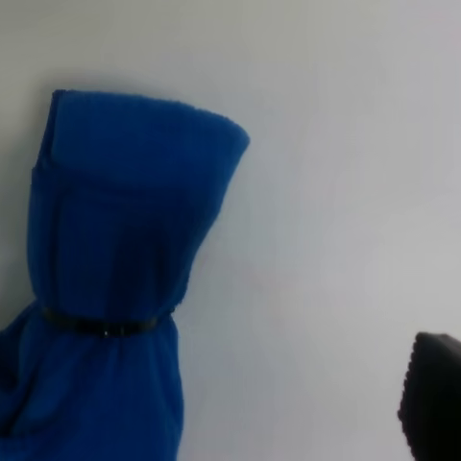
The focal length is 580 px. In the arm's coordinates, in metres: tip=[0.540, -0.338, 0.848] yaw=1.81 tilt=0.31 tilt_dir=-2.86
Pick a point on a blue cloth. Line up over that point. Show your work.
Blue cloth: pixel (133, 172)
Where the gripper would land: (175, 306)
Error right in the image ~ -0.013 m
Error up in the image ~ 0.045 m
Image right, in the arm's axes = (cos(yaw), sin(yaw)) = (cos(1.81), sin(1.81)) = (-0.237, 0.972)
Image up, in the arm's axes = (-sin(yaw), cos(yaw)) = (-0.972, -0.237)
Move = error right * image right + error up * image up = -0.013 * (-0.237, 0.972) + 0.045 * (-0.972, -0.237) = (-0.041, -0.023) m
New position = tip + move = (0.540, -0.338) + (-0.041, -0.023) = (0.499, -0.361) m
Distance to move = sqrt((-0.041)**2 + (-0.023)**2) = 0.047 m
Lined up before moving (within 0.02 m)? 0.047 >= 0.02, so no
